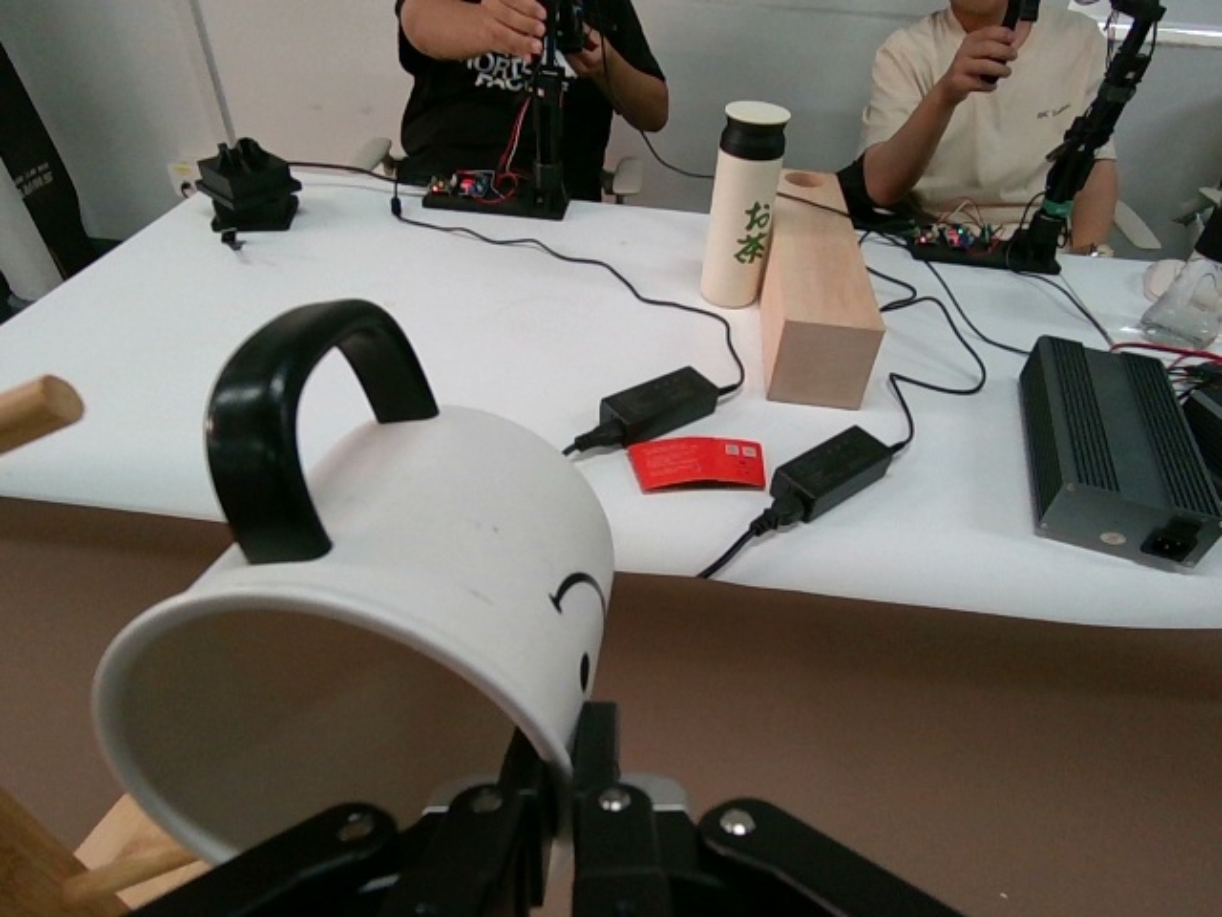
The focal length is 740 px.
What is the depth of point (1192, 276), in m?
0.852
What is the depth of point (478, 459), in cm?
16.0
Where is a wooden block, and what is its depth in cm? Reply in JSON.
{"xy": [821, 323], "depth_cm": 67.7}
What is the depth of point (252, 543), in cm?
11.6
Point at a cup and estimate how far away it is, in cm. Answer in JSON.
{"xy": [401, 612], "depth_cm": 11.3}
